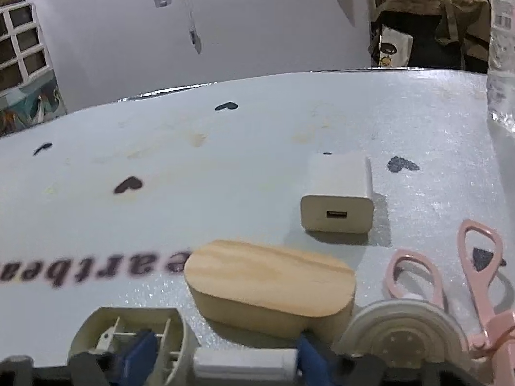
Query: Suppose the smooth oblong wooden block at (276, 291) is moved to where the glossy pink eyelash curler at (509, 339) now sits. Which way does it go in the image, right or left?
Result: Right.
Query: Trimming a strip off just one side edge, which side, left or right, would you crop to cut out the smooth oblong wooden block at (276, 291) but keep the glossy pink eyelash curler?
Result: Left.
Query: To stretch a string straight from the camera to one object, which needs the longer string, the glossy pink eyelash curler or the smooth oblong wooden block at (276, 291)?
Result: The smooth oblong wooden block.
